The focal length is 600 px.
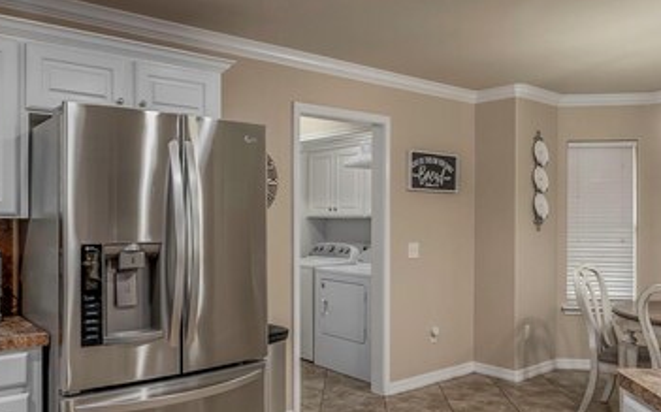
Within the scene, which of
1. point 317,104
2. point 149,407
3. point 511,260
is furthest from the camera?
point 511,260

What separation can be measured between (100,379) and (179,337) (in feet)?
1.15

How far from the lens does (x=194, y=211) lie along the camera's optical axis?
97.3 inches

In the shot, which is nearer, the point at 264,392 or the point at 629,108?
the point at 264,392

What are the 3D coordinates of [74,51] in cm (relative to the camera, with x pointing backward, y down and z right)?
(-268, -68, -115)

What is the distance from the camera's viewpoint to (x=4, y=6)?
285cm

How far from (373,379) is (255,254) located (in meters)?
2.42

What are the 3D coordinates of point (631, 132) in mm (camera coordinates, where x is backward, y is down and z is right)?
(-5631, -610, 2592)

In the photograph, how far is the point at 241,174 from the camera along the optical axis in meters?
2.68

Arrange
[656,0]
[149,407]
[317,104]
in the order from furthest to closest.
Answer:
1. [317,104]
2. [656,0]
3. [149,407]

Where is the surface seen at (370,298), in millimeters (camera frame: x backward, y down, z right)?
(-4860, 751, 308)

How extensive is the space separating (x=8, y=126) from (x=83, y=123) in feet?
1.72

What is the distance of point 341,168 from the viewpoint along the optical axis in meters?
6.09

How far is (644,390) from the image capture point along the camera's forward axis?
1.56 meters

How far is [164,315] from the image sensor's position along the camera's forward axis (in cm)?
235

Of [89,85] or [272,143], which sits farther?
[272,143]

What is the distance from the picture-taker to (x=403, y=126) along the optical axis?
4.83 meters

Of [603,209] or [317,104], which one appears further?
[603,209]

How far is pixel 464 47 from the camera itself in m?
4.09

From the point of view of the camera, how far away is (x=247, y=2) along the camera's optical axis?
3145mm

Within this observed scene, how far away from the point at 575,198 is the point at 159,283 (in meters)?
4.35

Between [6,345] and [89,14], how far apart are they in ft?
5.90

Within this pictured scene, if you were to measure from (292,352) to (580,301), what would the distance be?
2.01 m
